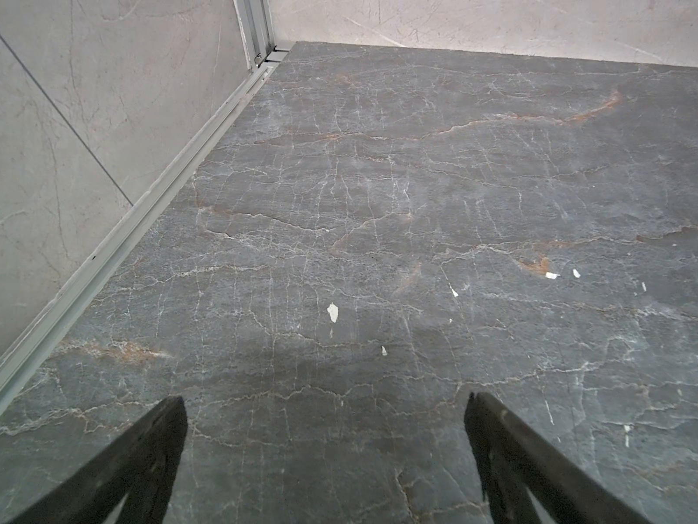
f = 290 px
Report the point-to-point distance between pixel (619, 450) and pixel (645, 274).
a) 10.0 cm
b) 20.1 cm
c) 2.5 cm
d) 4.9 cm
a
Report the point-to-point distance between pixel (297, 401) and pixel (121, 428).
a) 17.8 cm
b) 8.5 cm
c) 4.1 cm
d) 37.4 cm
b
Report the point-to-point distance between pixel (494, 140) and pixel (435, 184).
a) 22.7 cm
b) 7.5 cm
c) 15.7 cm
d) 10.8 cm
b
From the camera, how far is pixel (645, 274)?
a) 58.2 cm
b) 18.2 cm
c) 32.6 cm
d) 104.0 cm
b
